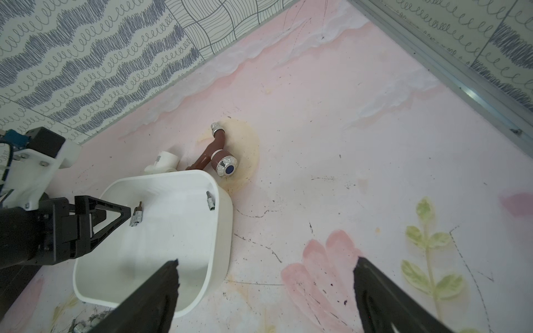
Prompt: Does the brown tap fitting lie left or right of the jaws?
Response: left

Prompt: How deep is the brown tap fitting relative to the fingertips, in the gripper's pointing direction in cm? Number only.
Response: 20.7

